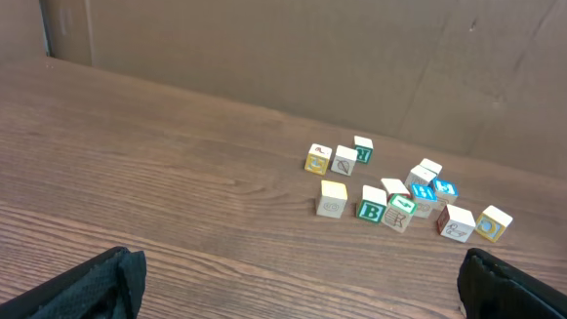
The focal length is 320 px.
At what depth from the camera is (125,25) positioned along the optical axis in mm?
633

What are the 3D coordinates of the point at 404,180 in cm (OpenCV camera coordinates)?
(18.8, 3.3, 48.9)

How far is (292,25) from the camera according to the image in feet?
1.85

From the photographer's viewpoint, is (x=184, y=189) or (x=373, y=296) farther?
(x=184, y=189)

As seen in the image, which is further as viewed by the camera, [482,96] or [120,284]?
[482,96]

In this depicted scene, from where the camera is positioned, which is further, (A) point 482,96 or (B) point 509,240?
(A) point 482,96

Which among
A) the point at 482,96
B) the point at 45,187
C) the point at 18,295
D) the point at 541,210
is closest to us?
the point at 18,295

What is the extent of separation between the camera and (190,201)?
0.36 m

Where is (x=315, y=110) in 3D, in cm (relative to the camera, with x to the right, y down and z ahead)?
(6.5, -9.8, 63.6)

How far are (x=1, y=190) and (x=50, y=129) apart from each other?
13.1 cm

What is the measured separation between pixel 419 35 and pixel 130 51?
1.852 ft

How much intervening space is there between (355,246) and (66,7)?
0.72 meters

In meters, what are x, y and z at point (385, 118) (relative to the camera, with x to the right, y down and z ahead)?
(0.201, -0.080, 0.615)

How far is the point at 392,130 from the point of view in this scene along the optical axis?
0.62 meters

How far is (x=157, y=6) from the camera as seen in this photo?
60.0cm

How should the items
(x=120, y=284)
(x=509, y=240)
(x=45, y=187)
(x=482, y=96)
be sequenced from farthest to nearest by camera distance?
(x=482, y=96) > (x=509, y=240) > (x=45, y=187) > (x=120, y=284)

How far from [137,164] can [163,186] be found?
0.185 feet

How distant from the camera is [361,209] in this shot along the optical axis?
38.4 centimetres

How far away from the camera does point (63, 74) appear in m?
0.58

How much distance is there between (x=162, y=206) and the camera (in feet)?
1.13

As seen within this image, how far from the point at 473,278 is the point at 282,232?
0.913ft

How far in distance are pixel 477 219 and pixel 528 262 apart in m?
0.08

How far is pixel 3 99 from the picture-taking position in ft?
1.52
